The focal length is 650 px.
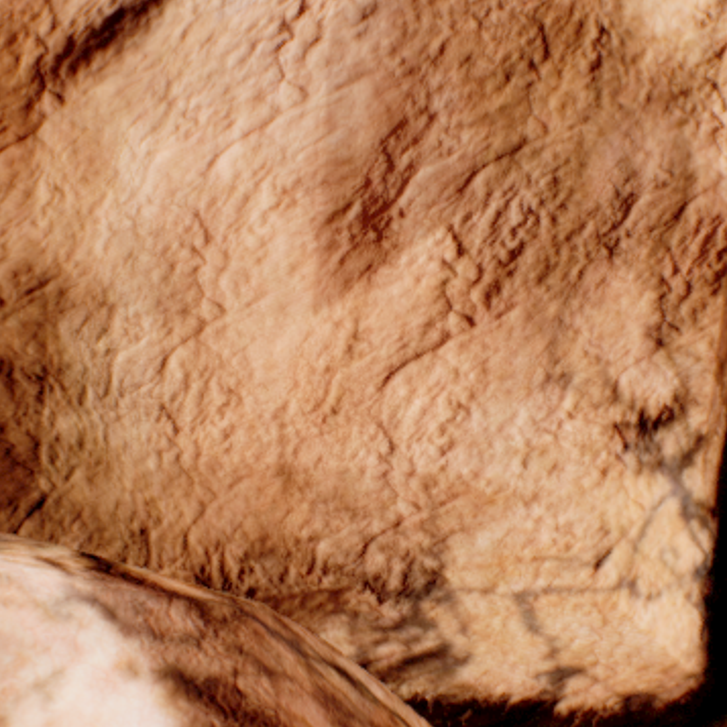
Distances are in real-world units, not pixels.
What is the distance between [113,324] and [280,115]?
114 cm

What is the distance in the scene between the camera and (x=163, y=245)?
108 inches

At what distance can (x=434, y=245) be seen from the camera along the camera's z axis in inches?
108

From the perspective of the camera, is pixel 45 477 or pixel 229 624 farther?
pixel 45 477

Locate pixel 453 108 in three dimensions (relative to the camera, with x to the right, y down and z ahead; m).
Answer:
(0.36, -1.01, 2.67)

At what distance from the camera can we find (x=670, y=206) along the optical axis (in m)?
3.02

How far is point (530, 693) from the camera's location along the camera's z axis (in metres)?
3.08

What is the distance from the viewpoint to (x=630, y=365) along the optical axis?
2968 millimetres

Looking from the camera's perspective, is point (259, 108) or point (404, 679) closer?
point (259, 108)

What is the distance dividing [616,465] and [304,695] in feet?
5.48

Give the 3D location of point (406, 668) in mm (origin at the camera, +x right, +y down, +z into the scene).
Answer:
(216, 1528, 3162)

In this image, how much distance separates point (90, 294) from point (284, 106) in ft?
3.76

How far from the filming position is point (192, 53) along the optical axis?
259 cm

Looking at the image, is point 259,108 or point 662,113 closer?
point 259,108

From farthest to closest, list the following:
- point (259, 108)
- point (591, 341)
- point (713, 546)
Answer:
point (713, 546) → point (591, 341) → point (259, 108)

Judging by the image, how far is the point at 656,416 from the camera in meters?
3.01

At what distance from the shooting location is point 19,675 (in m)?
2.11

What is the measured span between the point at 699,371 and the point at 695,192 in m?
0.84

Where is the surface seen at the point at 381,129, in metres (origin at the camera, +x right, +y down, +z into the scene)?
(0.07, -0.90, 2.59)

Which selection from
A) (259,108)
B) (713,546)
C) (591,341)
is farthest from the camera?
(713,546)

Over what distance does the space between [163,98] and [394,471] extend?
1.76m

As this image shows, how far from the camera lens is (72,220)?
2.79m

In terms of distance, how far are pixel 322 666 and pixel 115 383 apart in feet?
5.18
